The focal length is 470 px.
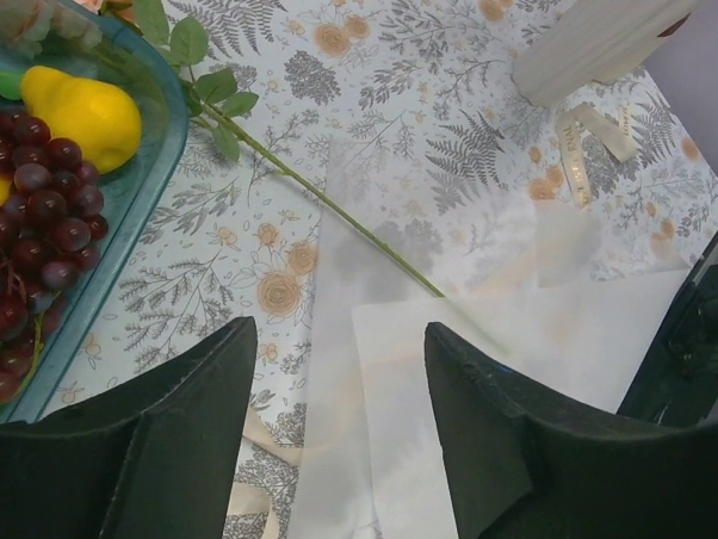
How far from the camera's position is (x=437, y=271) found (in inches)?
19.47

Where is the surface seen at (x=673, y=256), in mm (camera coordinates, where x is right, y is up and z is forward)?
(451, 18, 681)

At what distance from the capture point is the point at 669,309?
0.65m

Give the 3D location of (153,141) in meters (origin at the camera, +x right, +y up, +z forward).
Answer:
(-0.151, 0.094, 0.338)

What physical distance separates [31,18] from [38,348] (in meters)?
0.24

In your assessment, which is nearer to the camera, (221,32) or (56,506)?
(56,506)

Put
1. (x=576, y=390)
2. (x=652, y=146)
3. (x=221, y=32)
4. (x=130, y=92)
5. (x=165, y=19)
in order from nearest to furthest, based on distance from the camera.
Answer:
(x=130, y=92), (x=165, y=19), (x=221, y=32), (x=576, y=390), (x=652, y=146)

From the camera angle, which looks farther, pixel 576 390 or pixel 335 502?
pixel 576 390

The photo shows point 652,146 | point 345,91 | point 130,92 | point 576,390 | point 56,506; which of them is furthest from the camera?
point 652,146

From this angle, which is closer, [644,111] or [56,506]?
[56,506]

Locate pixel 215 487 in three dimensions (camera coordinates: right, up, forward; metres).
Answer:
(-0.033, -0.049, 0.104)

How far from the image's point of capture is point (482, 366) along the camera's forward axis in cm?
10.3

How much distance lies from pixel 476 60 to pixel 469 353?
0.58 m

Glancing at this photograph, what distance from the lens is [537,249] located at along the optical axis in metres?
0.57

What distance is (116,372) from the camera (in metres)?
0.35

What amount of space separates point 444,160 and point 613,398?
34.5 cm

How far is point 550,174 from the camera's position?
0.61m

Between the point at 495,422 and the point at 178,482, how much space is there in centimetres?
5.6

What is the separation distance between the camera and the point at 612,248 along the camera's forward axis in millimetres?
627

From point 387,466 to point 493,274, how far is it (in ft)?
0.78

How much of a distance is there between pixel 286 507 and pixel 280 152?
0.32 meters

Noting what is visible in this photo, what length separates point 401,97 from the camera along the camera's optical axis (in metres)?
0.53

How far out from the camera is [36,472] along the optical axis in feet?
0.15
